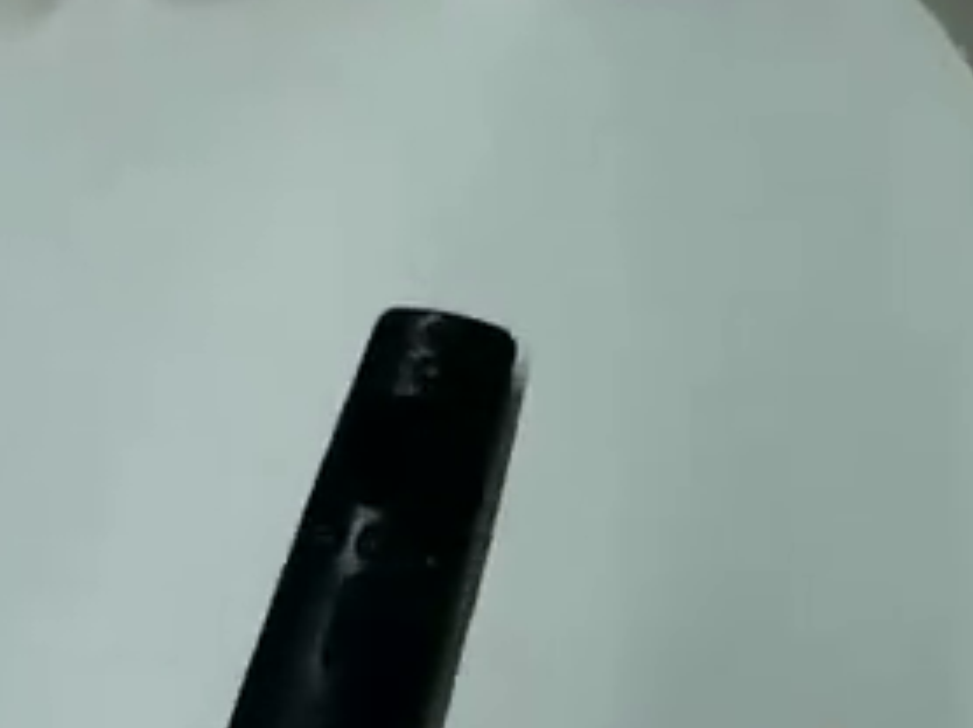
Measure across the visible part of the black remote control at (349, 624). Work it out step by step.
Actual size ≈ 3.9 cm
Edge pixels: (274, 599), (446, 656)
Size in the image = √((446 - 274)² + (656 - 599)²) = 181 px
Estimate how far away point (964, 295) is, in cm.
21.5
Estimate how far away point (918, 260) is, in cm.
22.4
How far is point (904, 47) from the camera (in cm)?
32.1
